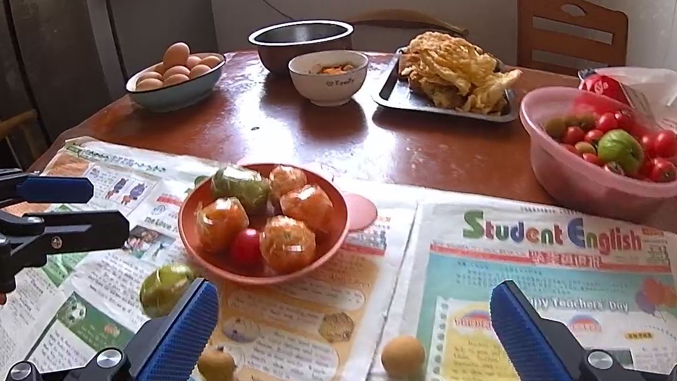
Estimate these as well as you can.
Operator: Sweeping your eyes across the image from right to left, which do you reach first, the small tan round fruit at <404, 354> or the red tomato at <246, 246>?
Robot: The small tan round fruit.
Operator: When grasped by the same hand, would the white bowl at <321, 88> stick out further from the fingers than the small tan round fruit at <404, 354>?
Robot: Yes.
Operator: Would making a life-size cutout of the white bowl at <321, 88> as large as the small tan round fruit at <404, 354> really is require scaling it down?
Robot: Yes.
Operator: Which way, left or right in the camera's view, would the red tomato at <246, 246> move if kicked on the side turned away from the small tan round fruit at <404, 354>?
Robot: Right.
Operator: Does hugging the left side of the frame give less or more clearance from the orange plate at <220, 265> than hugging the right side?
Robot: Less.
